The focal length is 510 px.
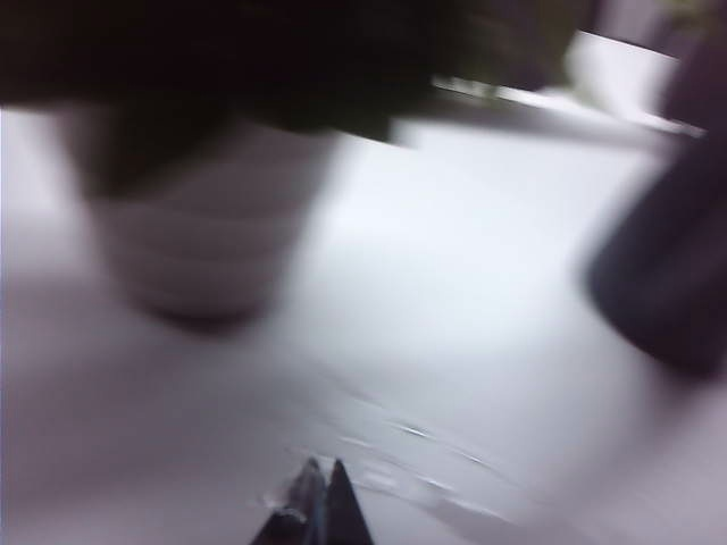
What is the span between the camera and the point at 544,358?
332mm

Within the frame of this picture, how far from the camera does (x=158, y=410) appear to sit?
0.23 metres

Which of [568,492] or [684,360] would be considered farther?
[684,360]

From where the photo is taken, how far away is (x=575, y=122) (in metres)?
0.77

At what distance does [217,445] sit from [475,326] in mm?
180

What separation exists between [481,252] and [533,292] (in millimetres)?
52

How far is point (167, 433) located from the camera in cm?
22.2

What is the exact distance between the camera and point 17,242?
0.927 ft

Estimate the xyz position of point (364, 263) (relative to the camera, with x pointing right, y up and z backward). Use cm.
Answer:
(-0.6, 0.7, -35.6)

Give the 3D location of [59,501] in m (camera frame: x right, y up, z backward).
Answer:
(-0.115, -0.084, -0.190)

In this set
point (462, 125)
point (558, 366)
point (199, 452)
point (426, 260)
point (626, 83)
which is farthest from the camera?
point (626, 83)

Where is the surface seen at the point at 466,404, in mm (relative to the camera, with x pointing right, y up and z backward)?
(51, -72, -283)

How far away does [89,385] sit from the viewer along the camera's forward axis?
229 mm

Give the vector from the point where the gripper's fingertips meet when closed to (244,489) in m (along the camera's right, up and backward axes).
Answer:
(-0.043, -0.051, -0.118)

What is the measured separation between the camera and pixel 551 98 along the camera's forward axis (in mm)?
842

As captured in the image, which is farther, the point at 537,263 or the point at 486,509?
the point at 537,263

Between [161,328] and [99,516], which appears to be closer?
[99,516]

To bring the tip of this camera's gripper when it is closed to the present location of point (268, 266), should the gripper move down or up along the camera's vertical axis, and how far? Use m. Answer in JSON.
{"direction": "up", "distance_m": 0.042}

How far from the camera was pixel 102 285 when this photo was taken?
276 mm

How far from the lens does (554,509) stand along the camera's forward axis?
0.25m

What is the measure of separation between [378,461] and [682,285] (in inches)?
9.81

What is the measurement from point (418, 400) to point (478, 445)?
3.8 centimetres

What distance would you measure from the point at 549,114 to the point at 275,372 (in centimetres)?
66.5

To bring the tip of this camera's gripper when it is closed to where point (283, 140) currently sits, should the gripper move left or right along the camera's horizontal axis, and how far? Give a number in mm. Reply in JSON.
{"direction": "left", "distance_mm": 24}

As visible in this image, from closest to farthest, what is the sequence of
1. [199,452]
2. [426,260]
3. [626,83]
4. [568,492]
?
[199,452] < [568,492] < [426,260] < [626,83]

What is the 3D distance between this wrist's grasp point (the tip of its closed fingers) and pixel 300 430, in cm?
15.2

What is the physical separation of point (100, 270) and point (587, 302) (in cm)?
33.5
